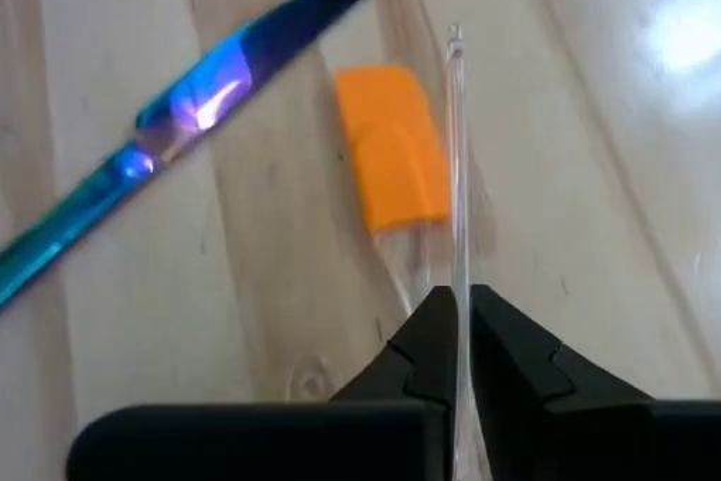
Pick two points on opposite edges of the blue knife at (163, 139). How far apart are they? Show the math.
Real size: about 1.8 cm
Opposite edges: (139, 112), (177, 156)
Size in the image = sqrt((177 - 139)^2 + (156 - 112)^2) = 58 px
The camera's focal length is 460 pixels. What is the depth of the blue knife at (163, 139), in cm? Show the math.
Distance = focal length * real size / size in the image = 460 * 1.8 / 58 = 14.3 cm
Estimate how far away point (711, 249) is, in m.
0.174
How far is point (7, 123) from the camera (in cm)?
13.7
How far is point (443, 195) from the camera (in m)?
0.153
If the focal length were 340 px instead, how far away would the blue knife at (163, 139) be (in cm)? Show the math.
Distance = focal length * real size / size in the image = 340 * 1.8 / 58 = 10.6 cm
